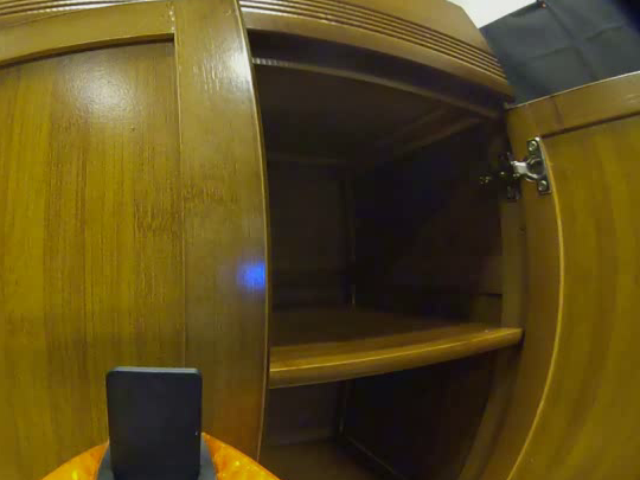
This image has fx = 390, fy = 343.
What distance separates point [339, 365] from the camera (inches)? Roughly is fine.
9 inches.
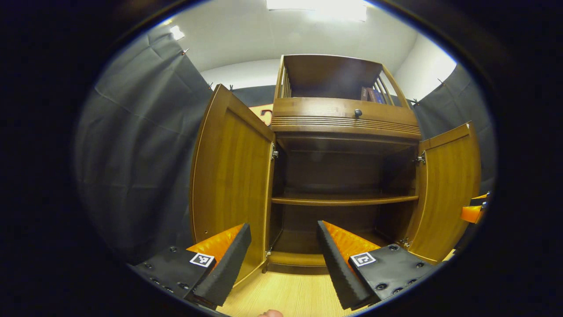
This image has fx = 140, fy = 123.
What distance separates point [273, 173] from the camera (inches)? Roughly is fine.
17 inches.
